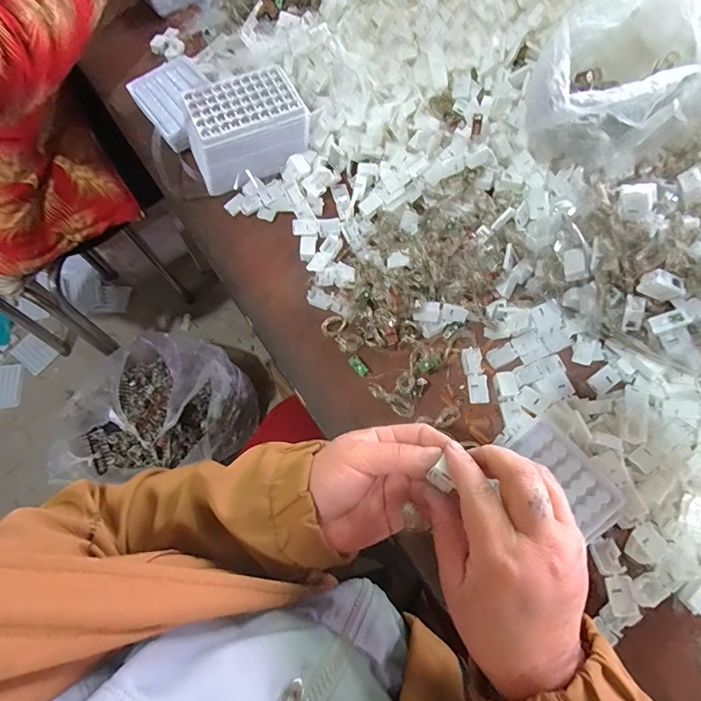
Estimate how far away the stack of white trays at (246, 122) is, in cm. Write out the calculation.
Edges: (191, 152), (308, 108)
Actual span ≈ 14.7 cm
Apparent span = √((308 − 191)² + (152 − 108)²) = 125 px
Focal length ≈ 420 px
Distance from the camera = focal length × actual span / apparent span = 420 × 14.7 / 125 = 49.4 cm
